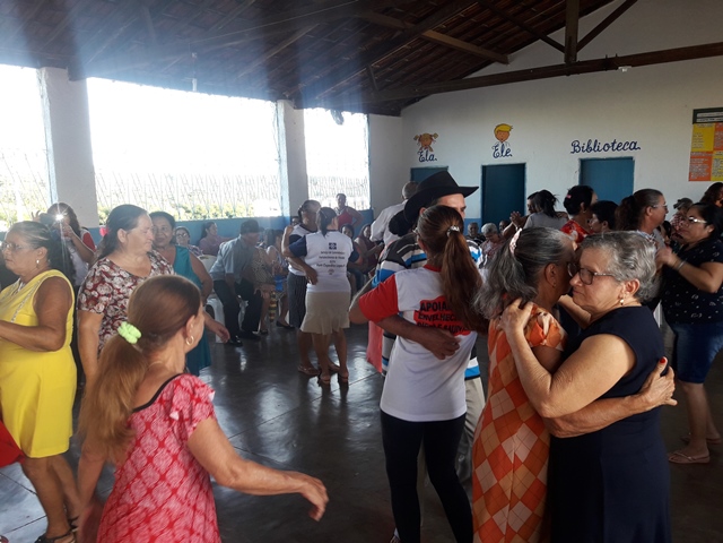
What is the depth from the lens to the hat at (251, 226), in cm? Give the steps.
Edge pixels: (239, 230), (261, 230)
Real size parallel to the image plane ≈ 24.0 cm
Size in the image = 261 - 239 = 22 px
Focal length ≈ 580 px
Depth = focal length × real size / size in the image = 580 × 24.0 / 22 = 632.7 cm
